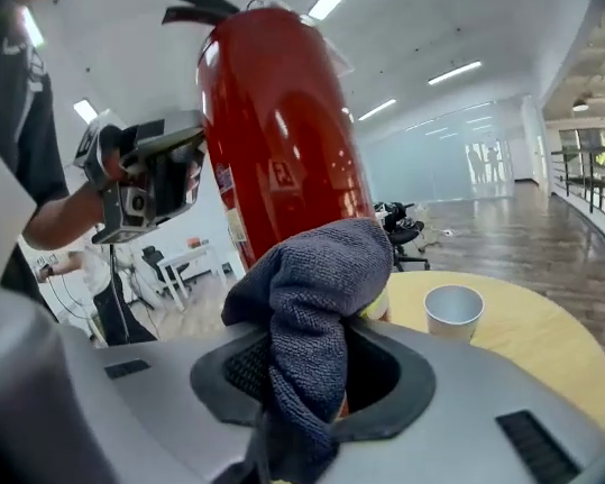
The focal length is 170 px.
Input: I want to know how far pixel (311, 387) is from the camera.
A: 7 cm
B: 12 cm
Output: A
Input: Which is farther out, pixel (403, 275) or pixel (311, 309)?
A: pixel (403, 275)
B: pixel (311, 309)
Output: A
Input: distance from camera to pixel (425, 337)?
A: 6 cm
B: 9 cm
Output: A
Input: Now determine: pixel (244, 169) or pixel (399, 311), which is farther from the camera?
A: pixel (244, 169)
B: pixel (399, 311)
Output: B
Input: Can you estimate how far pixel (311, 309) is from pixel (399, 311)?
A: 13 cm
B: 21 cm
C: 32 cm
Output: C
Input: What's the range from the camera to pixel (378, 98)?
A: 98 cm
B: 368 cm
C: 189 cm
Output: B
